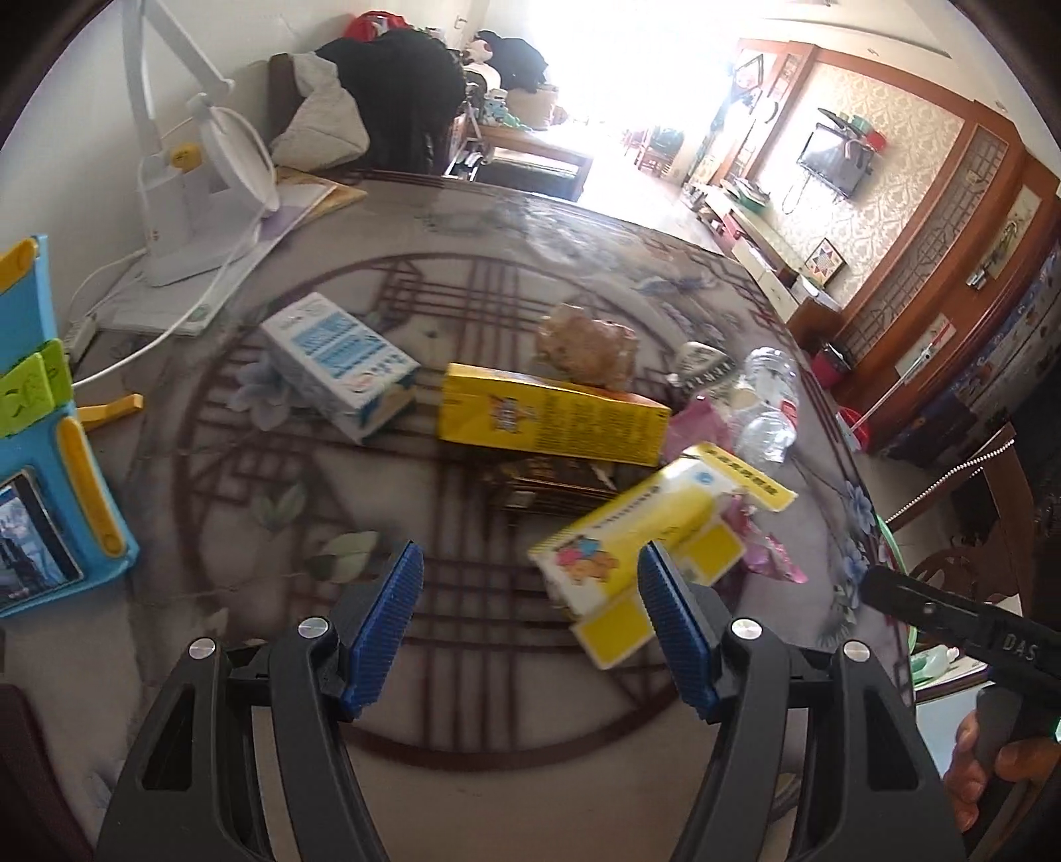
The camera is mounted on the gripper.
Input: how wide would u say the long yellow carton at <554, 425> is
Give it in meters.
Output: 0.041 m
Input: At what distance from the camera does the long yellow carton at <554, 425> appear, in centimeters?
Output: 22.2 cm
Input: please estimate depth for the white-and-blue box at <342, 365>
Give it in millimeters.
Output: 220 mm
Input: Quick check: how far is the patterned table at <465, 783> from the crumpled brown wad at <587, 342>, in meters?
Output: 0.271 m
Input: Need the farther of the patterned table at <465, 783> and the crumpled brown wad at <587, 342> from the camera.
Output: the crumpled brown wad
